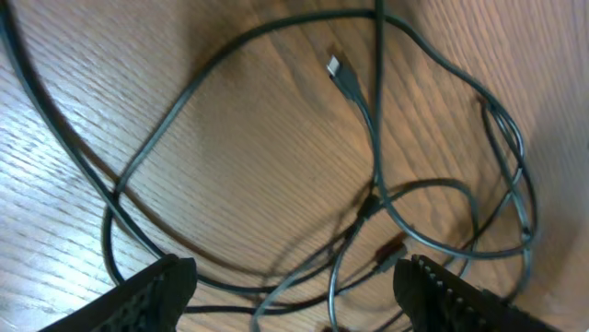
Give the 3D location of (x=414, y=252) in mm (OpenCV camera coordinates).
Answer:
(107, 77, 269)

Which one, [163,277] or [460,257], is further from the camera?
[460,257]

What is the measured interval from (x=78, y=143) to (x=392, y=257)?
23.5 centimetres

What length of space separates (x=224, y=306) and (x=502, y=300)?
1.167 feet

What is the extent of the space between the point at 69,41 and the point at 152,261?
0.122 metres

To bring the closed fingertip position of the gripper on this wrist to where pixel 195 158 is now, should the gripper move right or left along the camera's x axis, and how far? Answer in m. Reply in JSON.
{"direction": "left", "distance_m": 0.055}

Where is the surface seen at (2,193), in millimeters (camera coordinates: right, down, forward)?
(-137, 12, 138)

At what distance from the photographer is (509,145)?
0.863ft

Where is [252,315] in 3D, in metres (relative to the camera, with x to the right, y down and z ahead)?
(-0.033, 0.113, 0.225)

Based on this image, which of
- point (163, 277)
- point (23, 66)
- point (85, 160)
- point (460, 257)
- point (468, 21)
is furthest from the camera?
point (460, 257)

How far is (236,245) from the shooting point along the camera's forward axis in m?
0.197

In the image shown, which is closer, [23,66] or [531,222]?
[23,66]

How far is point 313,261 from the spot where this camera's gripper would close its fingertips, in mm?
138

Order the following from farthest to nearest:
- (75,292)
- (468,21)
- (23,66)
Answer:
(468,21) > (75,292) > (23,66)

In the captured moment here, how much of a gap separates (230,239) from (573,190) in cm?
38.4

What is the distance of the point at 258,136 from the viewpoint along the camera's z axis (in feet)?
0.570

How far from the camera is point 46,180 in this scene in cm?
14.3

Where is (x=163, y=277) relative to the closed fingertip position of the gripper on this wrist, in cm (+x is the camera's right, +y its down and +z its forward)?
(-3.6, -0.3, -1.3)

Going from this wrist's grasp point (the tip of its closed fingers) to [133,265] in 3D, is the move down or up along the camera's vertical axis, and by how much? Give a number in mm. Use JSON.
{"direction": "down", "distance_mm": 24}

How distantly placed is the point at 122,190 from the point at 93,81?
56 millimetres

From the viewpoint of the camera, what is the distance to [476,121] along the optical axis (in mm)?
236

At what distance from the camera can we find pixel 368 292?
10.48 inches

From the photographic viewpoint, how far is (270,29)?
6.09 inches

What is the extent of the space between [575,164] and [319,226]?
0.302 m

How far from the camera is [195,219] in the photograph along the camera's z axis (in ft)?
0.587

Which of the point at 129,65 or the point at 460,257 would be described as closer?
the point at 129,65

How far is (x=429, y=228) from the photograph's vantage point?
26.4cm
